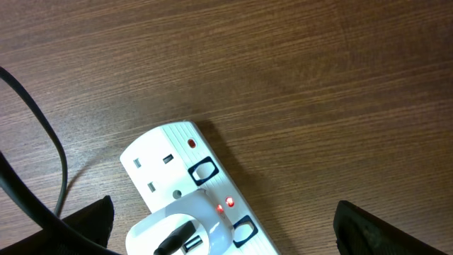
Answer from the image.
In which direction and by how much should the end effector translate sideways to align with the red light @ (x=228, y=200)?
right by 0.3 centimetres
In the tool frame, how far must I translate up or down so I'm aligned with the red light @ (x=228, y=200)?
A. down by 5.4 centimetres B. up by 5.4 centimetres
A
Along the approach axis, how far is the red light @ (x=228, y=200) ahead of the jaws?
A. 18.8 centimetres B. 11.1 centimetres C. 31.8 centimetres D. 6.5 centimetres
D
